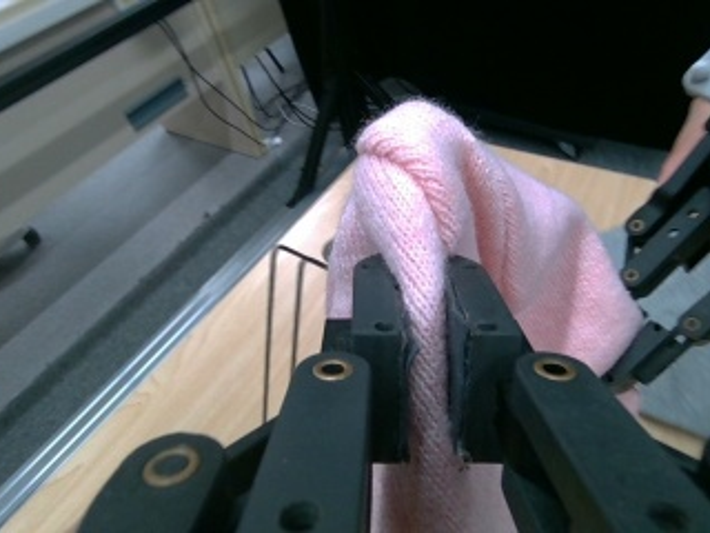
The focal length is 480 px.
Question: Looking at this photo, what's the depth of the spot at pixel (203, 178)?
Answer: Somewhere near 1.76 metres.

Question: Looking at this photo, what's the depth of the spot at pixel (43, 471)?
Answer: Somewhere near 1.10 metres.

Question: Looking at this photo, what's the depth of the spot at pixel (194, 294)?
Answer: Somewhere near 1.38 metres.

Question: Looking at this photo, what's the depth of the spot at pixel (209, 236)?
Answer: Somewhere near 1.53 metres.

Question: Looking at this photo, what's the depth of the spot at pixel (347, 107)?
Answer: Somewhere near 1.59 metres.

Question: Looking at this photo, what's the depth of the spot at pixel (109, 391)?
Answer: Somewhere near 1.21 metres.

